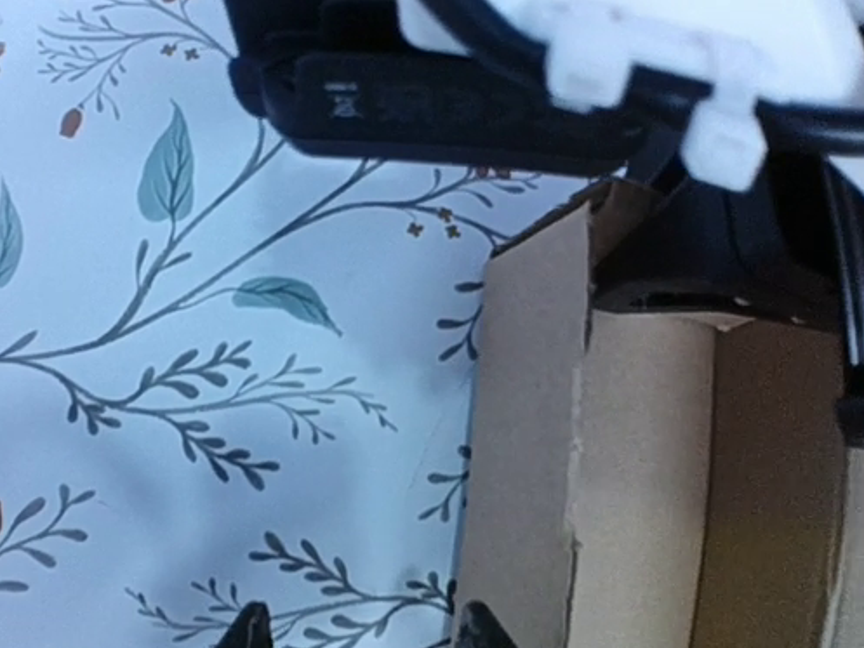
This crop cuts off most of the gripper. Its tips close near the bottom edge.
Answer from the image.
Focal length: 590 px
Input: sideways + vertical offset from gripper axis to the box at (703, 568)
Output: Right by 10.2 centimetres / down by 4.2 centimetres.
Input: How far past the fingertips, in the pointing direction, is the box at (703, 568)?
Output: About 4.2 centimetres.
